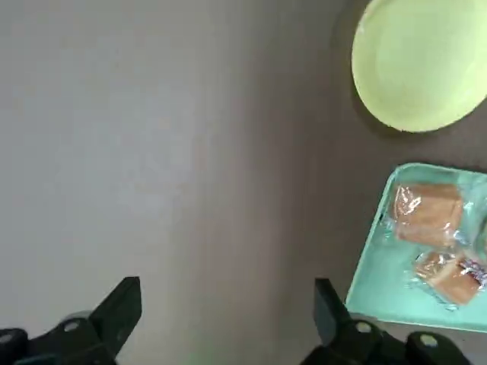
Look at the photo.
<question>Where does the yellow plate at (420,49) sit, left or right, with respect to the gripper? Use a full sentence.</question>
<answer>With the gripper as reference, the yellow plate at (420,49) sits to the right.</answer>
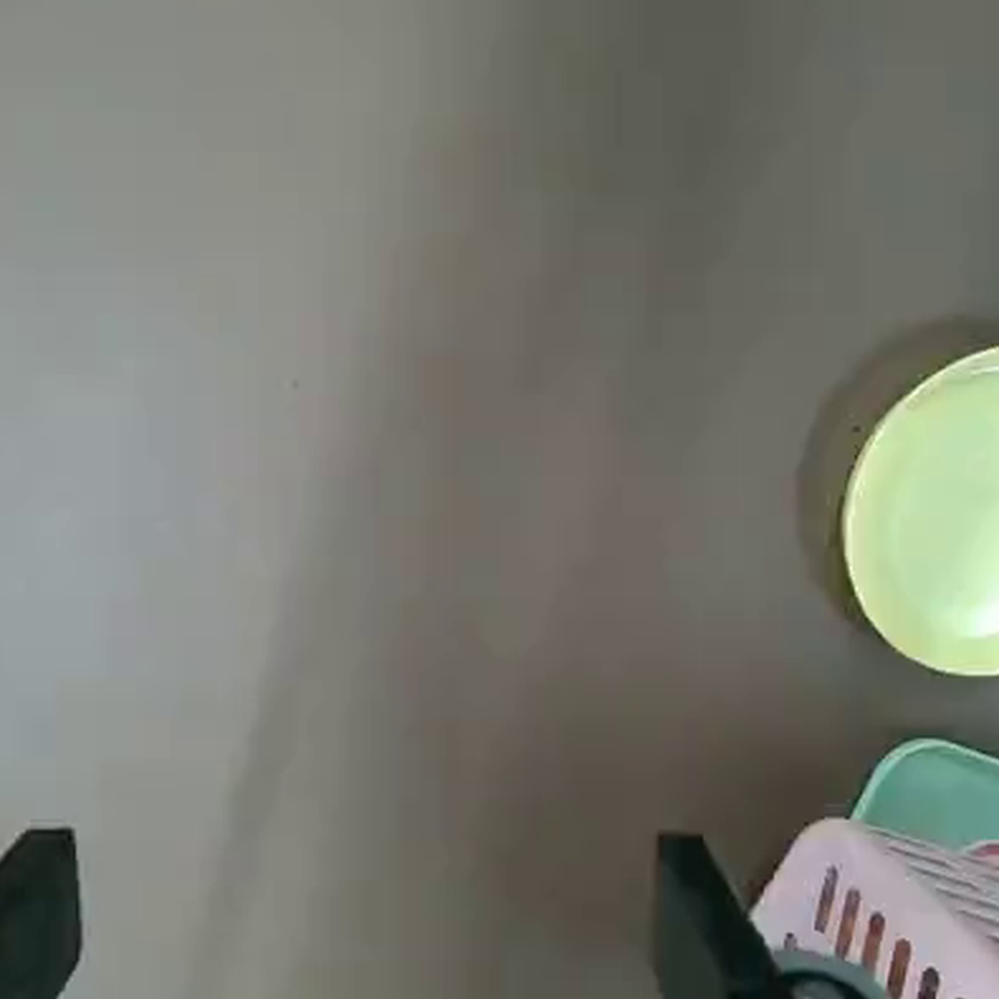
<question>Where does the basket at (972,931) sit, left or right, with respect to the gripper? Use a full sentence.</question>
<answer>With the gripper as reference, the basket at (972,931) sits to the right.</answer>
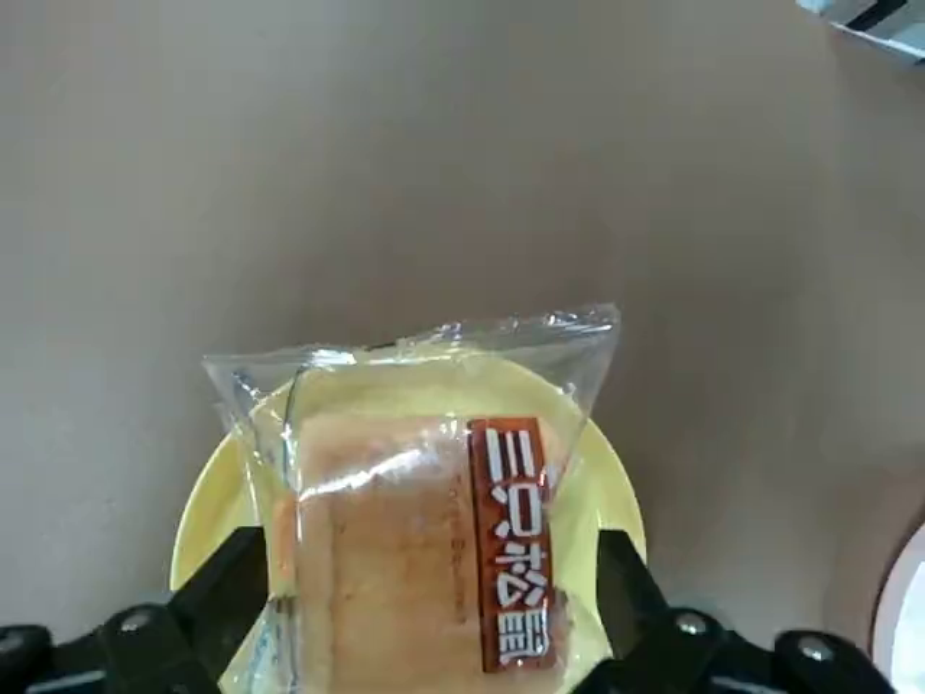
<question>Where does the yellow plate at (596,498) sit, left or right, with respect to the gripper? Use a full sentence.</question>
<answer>With the gripper as reference, the yellow plate at (596,498) sits to the right.</answer>
